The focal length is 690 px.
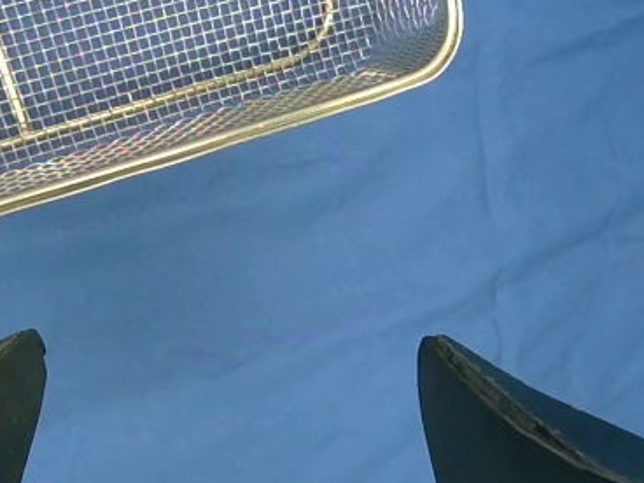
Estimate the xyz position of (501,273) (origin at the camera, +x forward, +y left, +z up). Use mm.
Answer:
(419, -106, -20)

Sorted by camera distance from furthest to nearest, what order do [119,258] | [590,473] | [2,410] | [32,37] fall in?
[119,258] → [32,37] → [2,410] → [590,473]

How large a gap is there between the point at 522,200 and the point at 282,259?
0.153 m

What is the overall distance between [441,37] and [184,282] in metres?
0.162

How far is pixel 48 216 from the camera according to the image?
0.299m

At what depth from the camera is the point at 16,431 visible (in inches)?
4.94

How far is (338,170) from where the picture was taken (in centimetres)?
35.8

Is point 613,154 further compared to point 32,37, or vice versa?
point 613,154

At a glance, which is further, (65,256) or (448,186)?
(448,186)

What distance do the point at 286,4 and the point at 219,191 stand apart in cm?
9.4

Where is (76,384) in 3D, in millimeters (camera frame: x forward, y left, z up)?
(319, 118, -68)

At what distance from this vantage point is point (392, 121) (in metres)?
0.366

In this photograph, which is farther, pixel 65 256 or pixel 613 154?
pixel 613 154

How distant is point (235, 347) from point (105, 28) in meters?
0.165

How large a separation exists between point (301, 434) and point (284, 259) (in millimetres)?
102

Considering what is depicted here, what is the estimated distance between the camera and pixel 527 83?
15.73 inches

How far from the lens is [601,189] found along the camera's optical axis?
440mm

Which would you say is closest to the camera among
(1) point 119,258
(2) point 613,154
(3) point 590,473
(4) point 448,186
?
(3) point 590,473

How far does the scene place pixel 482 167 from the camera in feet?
1.304

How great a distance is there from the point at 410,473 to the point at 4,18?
0.332 meters

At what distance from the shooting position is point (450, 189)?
0.391 meters

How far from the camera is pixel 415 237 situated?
38.7cm

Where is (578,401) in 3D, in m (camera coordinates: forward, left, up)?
(0.472, -0.171, -0.107)
